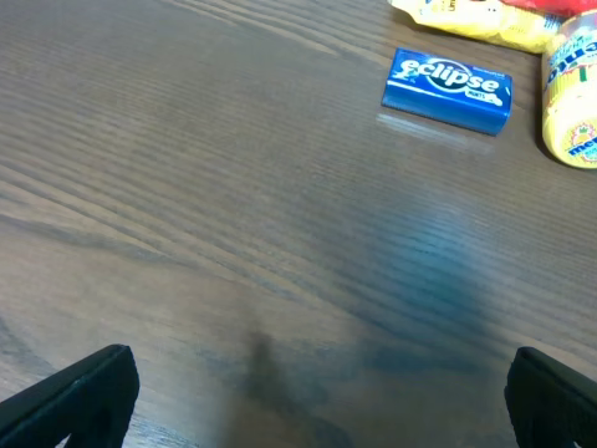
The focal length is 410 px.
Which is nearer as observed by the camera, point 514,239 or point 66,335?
point 66,335

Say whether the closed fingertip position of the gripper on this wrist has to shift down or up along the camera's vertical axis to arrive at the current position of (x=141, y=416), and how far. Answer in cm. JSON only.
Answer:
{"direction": "down", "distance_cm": 4.4}

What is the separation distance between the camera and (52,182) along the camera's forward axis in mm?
220

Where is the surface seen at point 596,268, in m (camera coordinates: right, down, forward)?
(0.161, 0.024, 0.208)

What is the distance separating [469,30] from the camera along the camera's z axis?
0.937 ft

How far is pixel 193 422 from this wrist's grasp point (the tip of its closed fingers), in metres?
0.096

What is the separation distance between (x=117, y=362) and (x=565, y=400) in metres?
0.090

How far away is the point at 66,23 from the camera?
0.285 metres

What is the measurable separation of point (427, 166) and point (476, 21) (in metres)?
0.128

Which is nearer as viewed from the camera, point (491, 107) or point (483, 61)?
point (491, 107)

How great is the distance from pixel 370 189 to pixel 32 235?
0.571 ft

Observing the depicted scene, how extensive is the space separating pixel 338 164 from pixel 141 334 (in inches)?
5.33

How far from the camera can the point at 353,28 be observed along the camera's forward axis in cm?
30.1

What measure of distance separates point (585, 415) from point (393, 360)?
11.9 centimetres

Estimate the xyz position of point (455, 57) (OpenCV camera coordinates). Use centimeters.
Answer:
(11.6, -12.2, 29.0)

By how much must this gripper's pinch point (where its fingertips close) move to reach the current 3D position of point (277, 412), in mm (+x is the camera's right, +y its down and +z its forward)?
(-12, 44, 73)

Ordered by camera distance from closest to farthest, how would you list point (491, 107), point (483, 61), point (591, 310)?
point (591, 310) < point (491, 107) < point (483, 61)

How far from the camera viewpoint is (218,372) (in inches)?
6.90

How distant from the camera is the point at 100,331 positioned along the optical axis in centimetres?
18.2

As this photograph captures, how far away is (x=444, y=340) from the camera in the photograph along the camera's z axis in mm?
185

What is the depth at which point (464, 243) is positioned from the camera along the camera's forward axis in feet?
0.695

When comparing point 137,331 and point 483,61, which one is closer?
point 137,331

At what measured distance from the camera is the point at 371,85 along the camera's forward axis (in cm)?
26.9

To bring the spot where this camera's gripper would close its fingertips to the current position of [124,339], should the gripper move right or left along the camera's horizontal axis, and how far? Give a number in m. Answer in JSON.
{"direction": "left", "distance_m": 0.080}

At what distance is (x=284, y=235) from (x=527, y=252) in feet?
0.431

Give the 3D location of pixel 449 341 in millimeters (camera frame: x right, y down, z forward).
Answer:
(71, 55, 185)

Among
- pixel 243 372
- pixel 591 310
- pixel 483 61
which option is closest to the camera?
pixel 243 372
